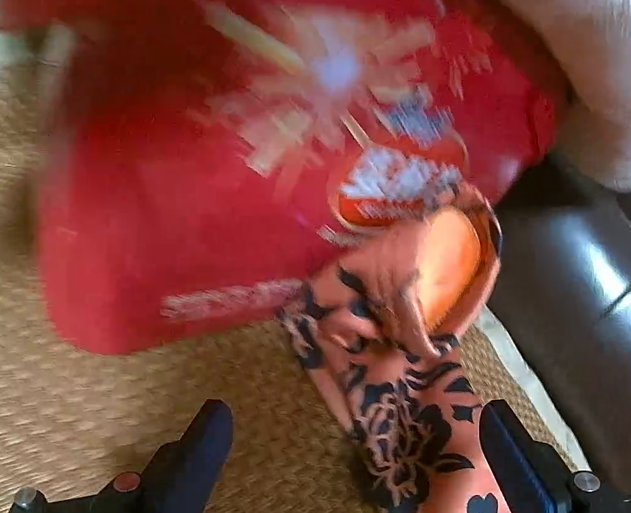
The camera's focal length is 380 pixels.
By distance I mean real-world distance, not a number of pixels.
Now find how far point (255, 192) is from point (273, 74). No need to be exact. 4 centimetres
How far back from the lens is point (164, 484)? No need to be exact. 7 centimetres
I'd like to know which is nearer the camera: point (347, 195) or point (273, 74). point (273, 74)
Which is the far one, point (118, 431) or point (356, 462)? point (356, 462)
Estimate depth: point (276, 206). No need to be exact. 14 centimetres
Please report the distance between the lens and point (255, 192). No need to be exact. 13 centimetres
